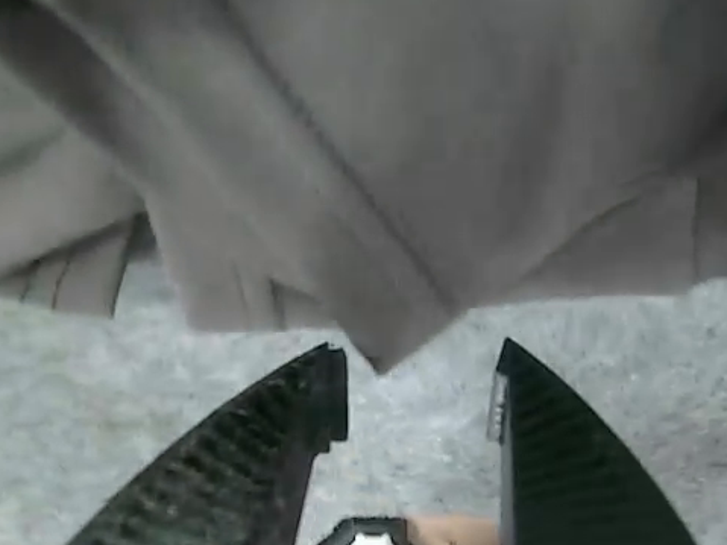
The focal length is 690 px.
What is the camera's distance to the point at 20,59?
0.397 feet

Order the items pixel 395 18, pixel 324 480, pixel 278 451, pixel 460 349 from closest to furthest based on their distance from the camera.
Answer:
pixel 278 451 < pixel 395 18 < pixel 460 349 < pixel 324 480

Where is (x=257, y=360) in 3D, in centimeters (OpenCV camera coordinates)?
(-2.7, 2.2, 17.4)

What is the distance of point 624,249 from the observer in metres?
0.14

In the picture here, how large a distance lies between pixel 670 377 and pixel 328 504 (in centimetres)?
10.3

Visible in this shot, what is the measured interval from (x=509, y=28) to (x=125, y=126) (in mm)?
73

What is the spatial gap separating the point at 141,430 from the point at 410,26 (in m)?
0.13

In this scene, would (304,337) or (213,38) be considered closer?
(213,38)

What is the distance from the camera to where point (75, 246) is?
0.15 m

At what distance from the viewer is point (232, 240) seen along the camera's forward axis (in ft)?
0.48

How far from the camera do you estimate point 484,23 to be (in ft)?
0.40

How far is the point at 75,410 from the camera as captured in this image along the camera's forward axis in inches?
7.29

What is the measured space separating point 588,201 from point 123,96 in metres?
0.09

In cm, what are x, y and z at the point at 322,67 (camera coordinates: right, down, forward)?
(-0.7, -3.7, 12.7)

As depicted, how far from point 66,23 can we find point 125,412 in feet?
0.34

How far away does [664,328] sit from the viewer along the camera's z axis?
160 millimetres

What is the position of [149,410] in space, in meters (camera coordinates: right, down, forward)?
(-0.056, 0.036, 0.184)

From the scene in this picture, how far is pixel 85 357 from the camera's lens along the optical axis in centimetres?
17.4

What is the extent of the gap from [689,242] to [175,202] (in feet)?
0.35

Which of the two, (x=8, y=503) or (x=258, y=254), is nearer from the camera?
(x=258, y=254)

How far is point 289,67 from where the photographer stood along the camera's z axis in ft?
0.42

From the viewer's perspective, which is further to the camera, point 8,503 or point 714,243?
point 8,503

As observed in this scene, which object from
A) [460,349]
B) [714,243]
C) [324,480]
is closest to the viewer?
[714,243]
